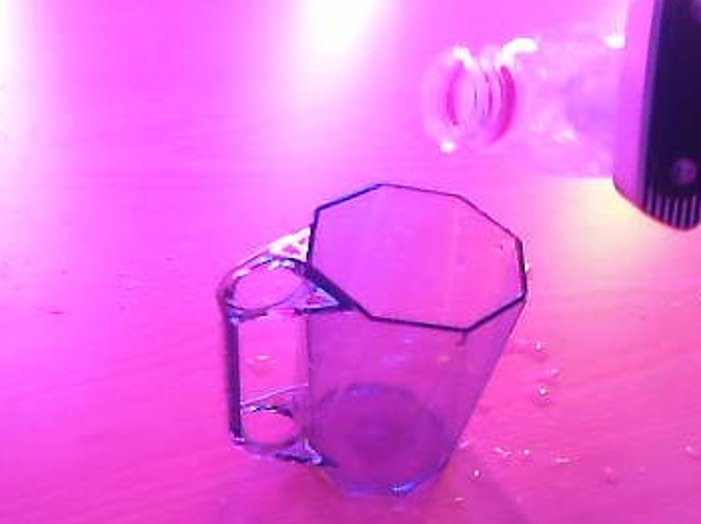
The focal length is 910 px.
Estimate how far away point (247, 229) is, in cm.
46.4
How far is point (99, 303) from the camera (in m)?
0.403
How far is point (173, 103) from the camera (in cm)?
53.3
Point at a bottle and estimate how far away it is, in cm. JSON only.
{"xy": [533, 99], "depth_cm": 31.7}
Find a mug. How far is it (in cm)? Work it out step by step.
Pixel: (403, 283)
Opposite edges: (293, 458), (423, 188)
Span in the image = √((423 - 293)² + (458 - 188)²) = 300 px
Actual span ≈ 11.4 cm
Distance from the camera = focal length · actual span / span in the image = 910 · 11.4 / 300 = 34.6 cm
